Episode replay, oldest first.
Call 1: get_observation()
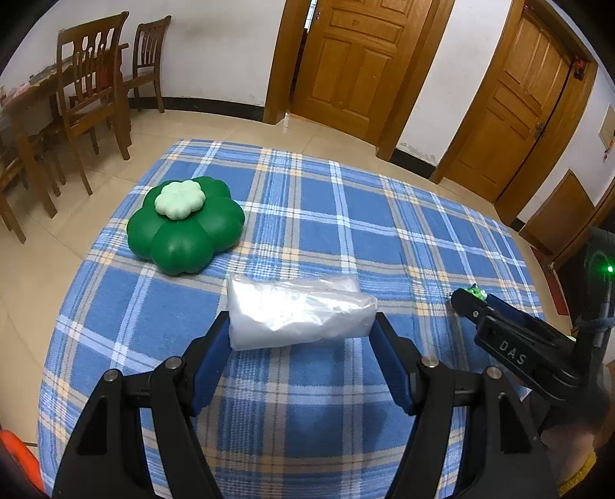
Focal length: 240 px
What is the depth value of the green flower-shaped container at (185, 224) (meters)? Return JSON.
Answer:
{"answer_m": 0.148}
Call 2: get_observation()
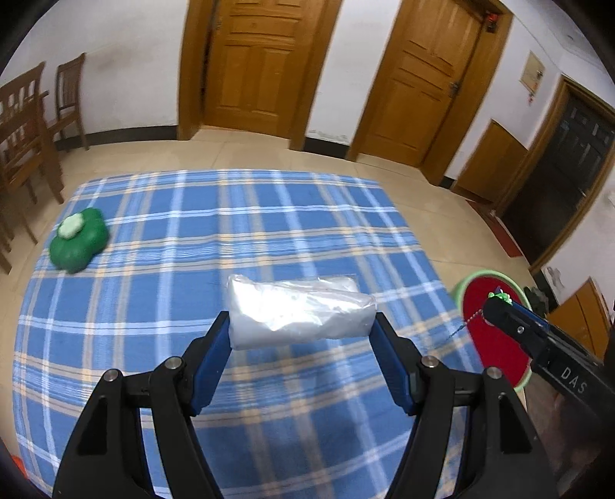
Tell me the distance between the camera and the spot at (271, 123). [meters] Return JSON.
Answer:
{"answer_m": 1.711}
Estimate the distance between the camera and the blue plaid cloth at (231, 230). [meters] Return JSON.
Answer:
{"answer_m": 0.270}
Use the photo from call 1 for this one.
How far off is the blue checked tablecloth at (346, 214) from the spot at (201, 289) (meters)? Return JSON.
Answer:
{"answer_m": 0.150}
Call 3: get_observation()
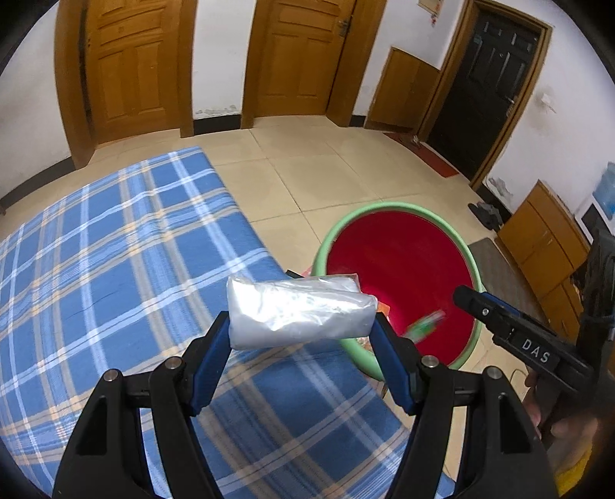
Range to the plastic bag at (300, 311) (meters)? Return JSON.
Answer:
{"answer_m": 0.105}
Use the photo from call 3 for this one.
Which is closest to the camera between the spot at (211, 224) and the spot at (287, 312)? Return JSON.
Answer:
{"answer": "spot at (287, 312)"}
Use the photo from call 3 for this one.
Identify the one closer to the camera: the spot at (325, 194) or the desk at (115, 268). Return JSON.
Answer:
{"answer": "desk at (115, 268)"}
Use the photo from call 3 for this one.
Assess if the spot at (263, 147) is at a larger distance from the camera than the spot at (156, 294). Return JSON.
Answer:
{"answer": true}
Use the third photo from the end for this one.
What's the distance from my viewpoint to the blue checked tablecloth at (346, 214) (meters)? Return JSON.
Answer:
{"answer_m": 0.228}
